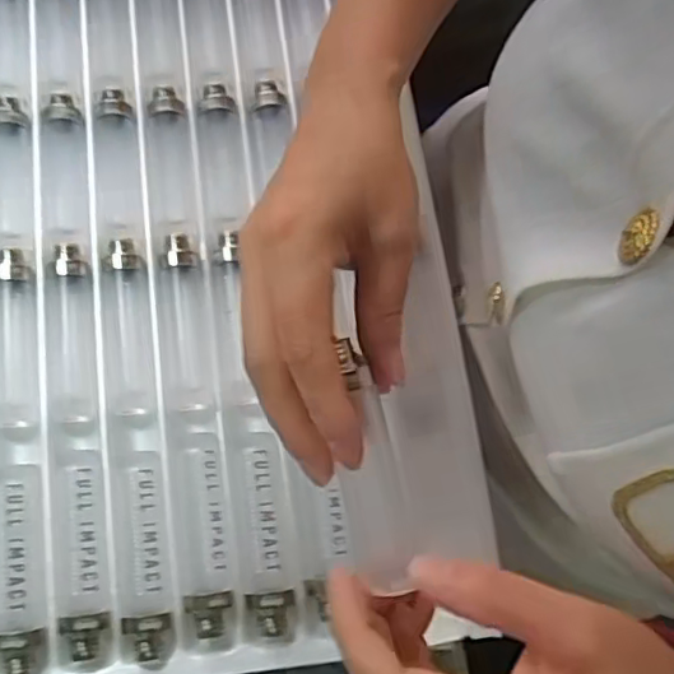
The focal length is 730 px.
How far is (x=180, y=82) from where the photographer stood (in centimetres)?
36.9

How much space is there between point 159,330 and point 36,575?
0.12 m

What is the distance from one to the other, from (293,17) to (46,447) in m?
0.26

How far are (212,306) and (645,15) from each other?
0.21 meters

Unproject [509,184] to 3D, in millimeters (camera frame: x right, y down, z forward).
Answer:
(68, -63, 305)

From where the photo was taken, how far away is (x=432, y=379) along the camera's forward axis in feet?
1.21

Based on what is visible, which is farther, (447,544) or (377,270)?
(447,544)

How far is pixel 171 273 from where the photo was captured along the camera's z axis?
1.128ft

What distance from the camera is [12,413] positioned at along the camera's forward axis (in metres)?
0.32

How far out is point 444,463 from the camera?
361mm

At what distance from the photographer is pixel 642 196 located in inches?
9.84

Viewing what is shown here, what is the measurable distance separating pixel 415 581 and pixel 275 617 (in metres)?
0.09

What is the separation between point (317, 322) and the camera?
229mm

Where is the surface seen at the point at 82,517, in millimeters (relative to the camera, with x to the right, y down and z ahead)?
(-110, 77, 306)

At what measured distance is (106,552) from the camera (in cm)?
30.6

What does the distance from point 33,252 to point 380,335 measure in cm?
18.7

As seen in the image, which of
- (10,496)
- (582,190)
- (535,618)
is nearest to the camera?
(535,618)

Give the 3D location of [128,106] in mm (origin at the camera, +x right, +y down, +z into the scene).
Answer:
(-109, -120, 358)

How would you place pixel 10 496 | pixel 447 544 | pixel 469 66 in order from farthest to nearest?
pixel 469 66, pixel 447 544, pixel 10 496

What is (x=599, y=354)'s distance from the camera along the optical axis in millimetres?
268

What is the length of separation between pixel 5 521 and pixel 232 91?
238 mm

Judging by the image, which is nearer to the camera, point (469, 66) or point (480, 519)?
point (480, 519)

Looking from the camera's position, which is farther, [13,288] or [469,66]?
[469,66]
